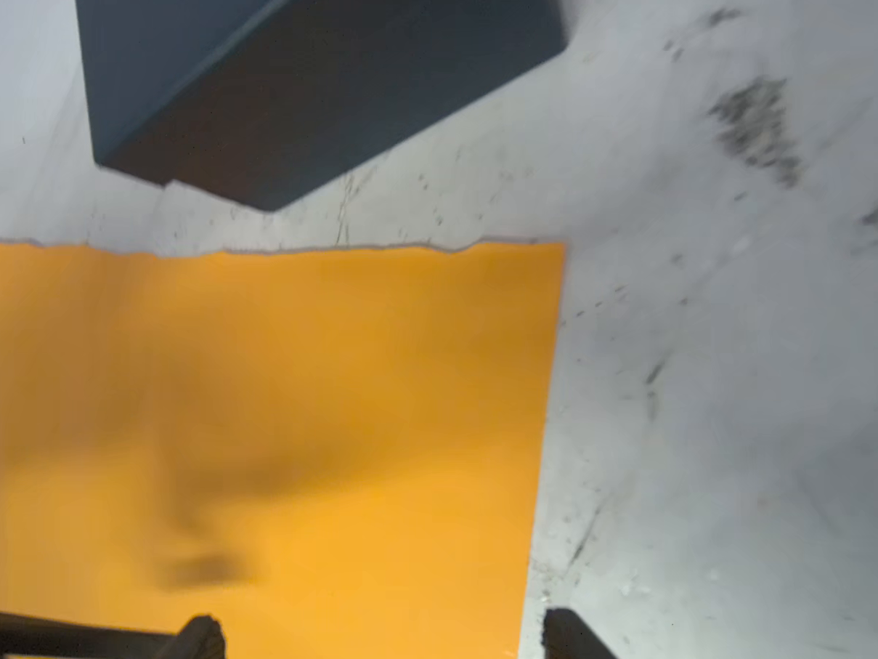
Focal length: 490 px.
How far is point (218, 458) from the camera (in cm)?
23.2
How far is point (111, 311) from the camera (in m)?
0.285
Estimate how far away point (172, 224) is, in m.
0.253
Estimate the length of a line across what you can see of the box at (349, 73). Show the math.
Real span ≈ 13.6 cm
Edges: (83, 73), (524, 73)
Apparent span = 524 - 83 = 441 px
